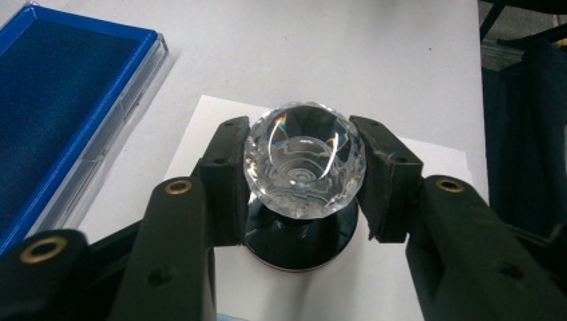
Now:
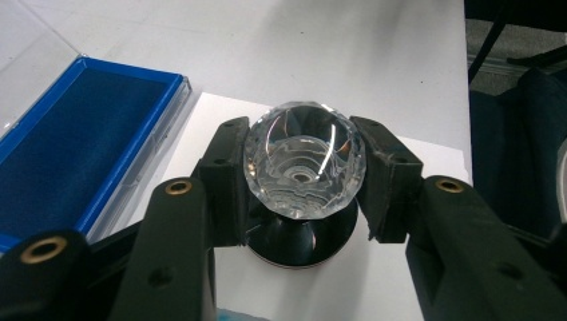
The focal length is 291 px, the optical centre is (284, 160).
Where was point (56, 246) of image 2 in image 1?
on the gripper
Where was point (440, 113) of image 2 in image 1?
[449, 84]
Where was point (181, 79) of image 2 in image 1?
[154, 36]
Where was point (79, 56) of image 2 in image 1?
[27, 4]
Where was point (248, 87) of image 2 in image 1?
[234, 50]
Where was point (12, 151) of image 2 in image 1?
out of view
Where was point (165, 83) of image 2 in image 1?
[135, 40]
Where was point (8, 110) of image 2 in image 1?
out of view
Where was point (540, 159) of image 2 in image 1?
[547, 138]
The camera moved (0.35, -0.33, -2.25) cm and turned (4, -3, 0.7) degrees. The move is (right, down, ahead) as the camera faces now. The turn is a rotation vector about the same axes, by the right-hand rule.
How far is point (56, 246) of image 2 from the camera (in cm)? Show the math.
Match in image 1: it moves with the camera, so can't triangulate
Estimated depth ≈ 5.7 cm
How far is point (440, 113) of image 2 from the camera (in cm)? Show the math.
Match in image 1: (449, 84)
Lens distortion: small
With the camera's turn undone = (449, 84) rotated by (-4, 3, -0.7) degrees = (466, 101)
Disparity in x = 466 - 440 = 26 px
Pixels from centre = 466 - 284 = 182 px
Depth = (focal length · move right - pixels from centre · move ahead) / disparity = (291 · 0.35 - 182 · (-2.25)) / 26 = (101.85 - (-409.5)) / 26 = 511.35 / 26 = 19.7 cm
